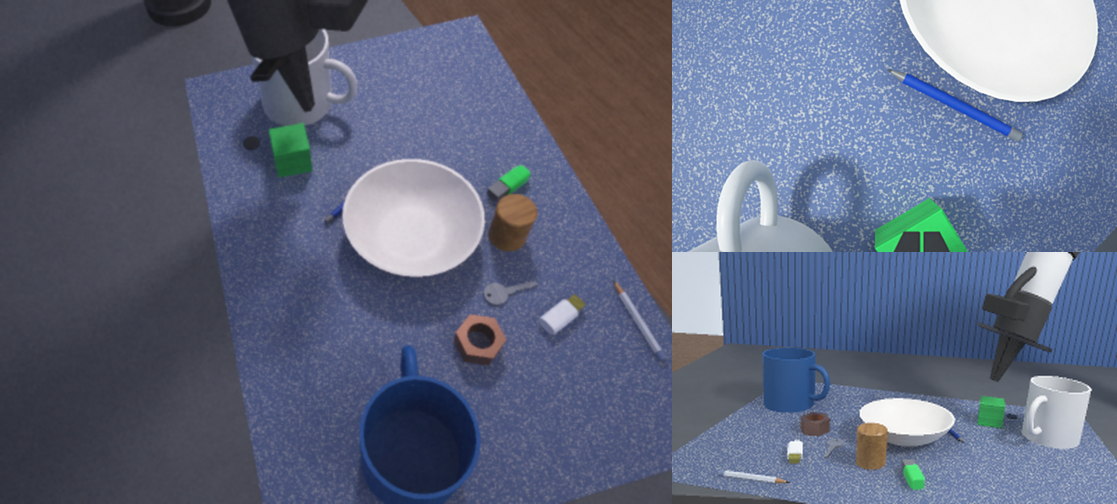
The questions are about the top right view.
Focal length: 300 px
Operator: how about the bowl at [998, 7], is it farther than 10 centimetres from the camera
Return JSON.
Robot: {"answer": true}
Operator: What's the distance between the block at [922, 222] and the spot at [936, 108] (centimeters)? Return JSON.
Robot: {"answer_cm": 7.4}
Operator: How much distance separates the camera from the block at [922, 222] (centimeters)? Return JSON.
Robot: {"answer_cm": 14.2}
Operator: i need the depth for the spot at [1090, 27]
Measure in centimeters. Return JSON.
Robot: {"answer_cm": 16.5}
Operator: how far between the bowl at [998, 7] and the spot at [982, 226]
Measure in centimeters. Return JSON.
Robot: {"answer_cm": 15.1}
